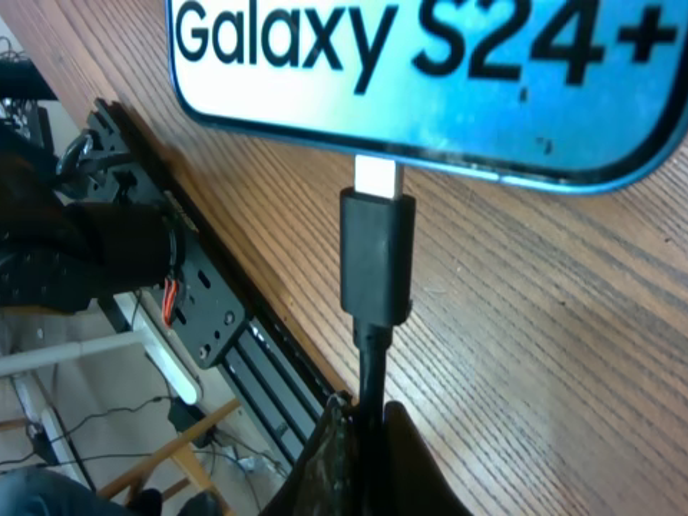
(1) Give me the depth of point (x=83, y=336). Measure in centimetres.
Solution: Approx. 215.2cm
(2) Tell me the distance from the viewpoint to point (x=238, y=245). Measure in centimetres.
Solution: Approx. 36.0cm
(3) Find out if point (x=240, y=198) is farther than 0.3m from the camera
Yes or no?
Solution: Yes
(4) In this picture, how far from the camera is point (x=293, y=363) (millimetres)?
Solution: Approx. 316mm
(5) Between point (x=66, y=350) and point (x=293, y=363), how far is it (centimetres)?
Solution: Approx. 199.3cm
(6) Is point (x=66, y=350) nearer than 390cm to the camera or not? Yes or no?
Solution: Yes
